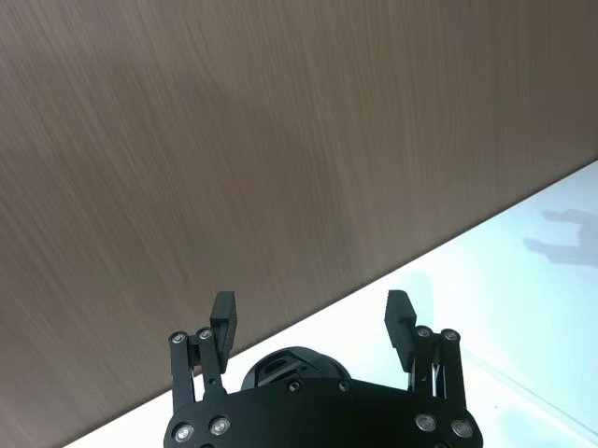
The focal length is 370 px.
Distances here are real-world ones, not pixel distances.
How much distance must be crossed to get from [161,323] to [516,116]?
57.8 cm

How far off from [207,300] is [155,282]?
0.064m

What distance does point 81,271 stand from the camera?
361 mm

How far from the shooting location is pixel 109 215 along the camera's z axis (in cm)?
35.7

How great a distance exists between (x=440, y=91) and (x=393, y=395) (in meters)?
0.457

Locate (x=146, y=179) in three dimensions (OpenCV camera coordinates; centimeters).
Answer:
(-15.0, -4.6, 36.1)

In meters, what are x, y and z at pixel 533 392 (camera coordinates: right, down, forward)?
(0.211, 0.149, 0.325)

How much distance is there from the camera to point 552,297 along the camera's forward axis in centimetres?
41.9

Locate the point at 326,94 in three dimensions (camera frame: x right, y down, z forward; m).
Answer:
(0.032, -0.148, 0.415)

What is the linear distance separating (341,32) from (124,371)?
0.450m

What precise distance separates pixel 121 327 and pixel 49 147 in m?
0.196

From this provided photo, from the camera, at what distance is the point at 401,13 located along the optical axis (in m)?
0.423

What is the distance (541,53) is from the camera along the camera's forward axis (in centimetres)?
53.5

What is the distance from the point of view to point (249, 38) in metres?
0.362

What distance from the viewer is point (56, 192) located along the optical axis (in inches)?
13.05

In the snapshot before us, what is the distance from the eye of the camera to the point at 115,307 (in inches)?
15.21

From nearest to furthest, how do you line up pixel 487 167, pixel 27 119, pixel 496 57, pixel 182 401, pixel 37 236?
pixel 182 401 < pixel 27 119 < pixel 37 236 < pixel 496 57 < pixel 487 167

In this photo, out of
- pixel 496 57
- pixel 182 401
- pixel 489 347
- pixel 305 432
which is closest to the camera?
pixel 305 432

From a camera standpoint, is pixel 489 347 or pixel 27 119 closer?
pixel 27 119

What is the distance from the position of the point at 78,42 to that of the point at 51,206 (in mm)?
145

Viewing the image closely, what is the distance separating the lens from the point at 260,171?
16.12 inches

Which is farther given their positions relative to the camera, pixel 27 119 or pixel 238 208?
pixel 238 208

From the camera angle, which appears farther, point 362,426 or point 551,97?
point 551,97
